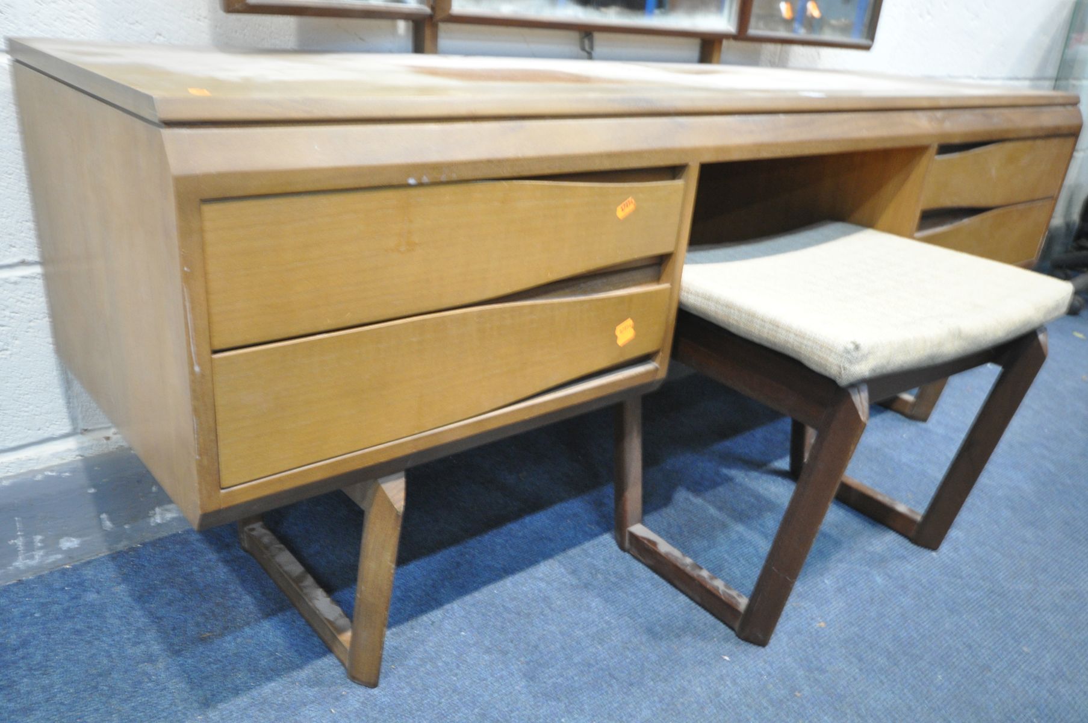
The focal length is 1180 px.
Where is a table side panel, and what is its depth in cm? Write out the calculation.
Pixel: (118, 272)
Edge pixels: (59, 83), (192, 520)
Apparent size = √((192 - 59)² + (520 - 83)²) = 457 px
Physical size ≈ 47.0 cm
Distance from the camera = focal length · physical size / apparent size = 1180 · 47.0 / 457 = 121.4 cm
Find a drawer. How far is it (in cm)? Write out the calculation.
Pixel: (416, 248)
Edge pixels: (208, 278), (678, 212)
Apparent size = √((678 - 208)² + (278 - 212)²) = 475 px
Physical size ≈ 46.9 cm
Distance from the camera = focal length · physical size / apparent size = 1180 · 46.9 / 475 = 116.5 cm
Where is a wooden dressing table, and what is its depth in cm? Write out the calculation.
Pixel: (443, 246)
Edge pixels: (55, 315), (1075, 132)
Apparent size = √((1075 - 55)² + (315 - 132)²) = 1036 px
Physical size ≈ 109.7 cm
Distance from the camera = focal length · physical size / apparent size = 1180 · 109.7 / 1036 = 124.9 cm
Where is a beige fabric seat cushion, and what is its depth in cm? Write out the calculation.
Pixel: (866, 297)
Edge pixels: (683, 288), (1062, 310)
Apparent size = √((1062 - 683)² + (310 - 288)²) = 380 px
Physical size ≈ 47.5 cm
Distance from the camera = focal length · physical size / apparent size = 1180 · 47.5 / 380 = 147.5 cm
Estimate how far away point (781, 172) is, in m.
1.905
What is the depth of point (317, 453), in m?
1.202
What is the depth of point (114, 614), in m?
1.485
